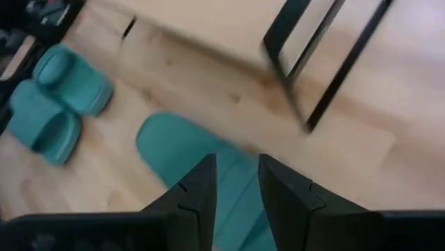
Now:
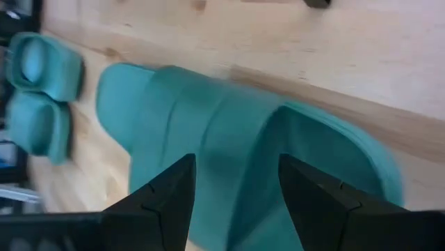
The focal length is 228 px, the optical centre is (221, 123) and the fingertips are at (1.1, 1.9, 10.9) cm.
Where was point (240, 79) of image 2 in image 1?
[249, 149]
